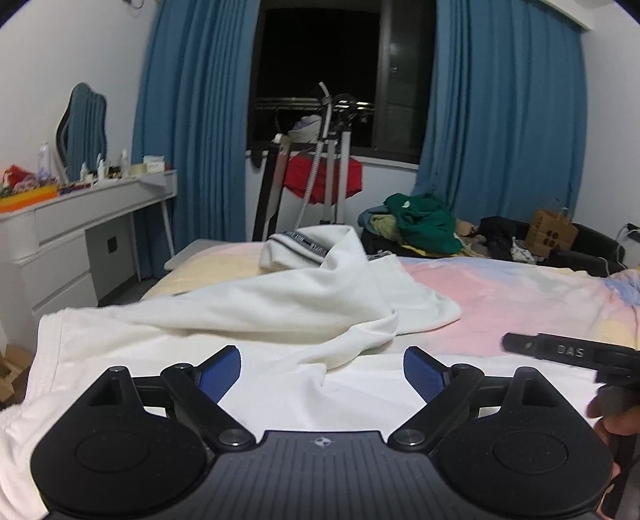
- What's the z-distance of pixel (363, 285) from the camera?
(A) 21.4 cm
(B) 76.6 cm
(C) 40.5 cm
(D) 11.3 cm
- C
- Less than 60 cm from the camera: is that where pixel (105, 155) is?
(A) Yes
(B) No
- B
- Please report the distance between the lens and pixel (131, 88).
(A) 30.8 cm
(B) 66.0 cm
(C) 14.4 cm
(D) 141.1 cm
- D
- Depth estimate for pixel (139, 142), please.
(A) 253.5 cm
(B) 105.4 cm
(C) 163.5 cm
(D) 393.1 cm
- C
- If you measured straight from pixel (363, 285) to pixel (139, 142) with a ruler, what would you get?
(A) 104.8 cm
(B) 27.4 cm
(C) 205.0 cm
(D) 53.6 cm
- C
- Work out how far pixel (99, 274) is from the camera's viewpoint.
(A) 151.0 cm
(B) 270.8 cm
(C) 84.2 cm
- A
